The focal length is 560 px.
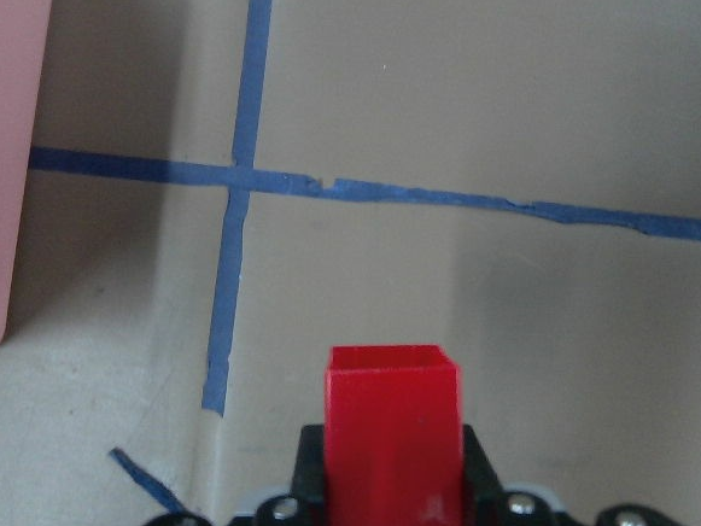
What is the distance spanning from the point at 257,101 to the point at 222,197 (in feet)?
0.148

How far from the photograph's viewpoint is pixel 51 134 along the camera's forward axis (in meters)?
0.247

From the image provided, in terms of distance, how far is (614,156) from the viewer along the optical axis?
25.2cm

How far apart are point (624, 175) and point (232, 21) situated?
0.617ft

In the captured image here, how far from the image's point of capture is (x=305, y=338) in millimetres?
249

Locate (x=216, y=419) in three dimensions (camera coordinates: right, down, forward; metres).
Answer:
(-0.059, 0.069, 0.248)

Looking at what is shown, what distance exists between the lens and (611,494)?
0.252 metres

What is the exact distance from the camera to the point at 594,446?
25.2 centimetres

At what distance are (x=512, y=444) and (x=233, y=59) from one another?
0.211m

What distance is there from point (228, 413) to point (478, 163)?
0.157m

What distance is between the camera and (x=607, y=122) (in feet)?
0.826

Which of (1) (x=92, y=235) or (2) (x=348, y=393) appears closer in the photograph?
(2) (x=348, y=393)

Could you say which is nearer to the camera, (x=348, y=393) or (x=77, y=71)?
(x=348, y=393)

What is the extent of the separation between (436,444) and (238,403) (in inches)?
5.59

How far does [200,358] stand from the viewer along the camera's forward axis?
9.77 inches

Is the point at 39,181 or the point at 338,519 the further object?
the point at 39,181

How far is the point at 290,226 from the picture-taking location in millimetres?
249

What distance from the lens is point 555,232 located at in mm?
251

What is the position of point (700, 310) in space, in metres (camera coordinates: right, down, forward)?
(0.157, 0.021, 0.253)

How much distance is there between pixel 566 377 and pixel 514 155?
10.2cm

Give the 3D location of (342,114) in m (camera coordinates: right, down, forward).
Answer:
(-0.004, -0.066, 0.249)
